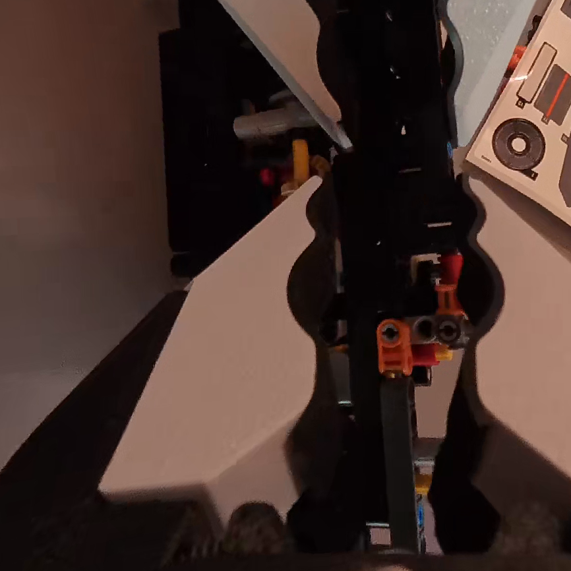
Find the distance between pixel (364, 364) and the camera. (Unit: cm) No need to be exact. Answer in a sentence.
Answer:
The range from the camera to pixel (364, 364) is 14 centimeters.
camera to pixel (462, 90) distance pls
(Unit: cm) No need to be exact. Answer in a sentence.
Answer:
Pixel (462, 90) appears at a camera distance of 12 centimeters.
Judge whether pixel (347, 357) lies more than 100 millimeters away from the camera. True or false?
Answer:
True
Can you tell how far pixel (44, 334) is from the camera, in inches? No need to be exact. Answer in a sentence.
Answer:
In this image, the depth of pixel (44, 334) is roughly 8 inches.
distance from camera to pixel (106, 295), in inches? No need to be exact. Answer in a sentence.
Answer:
From where the picture was taken, pixel (106, 295) is about 8 inches away.
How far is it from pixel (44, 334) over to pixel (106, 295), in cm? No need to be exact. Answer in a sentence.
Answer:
A string stretched from pixel (44, 334) to pixel (106, 295) would measure 2 centimeters.
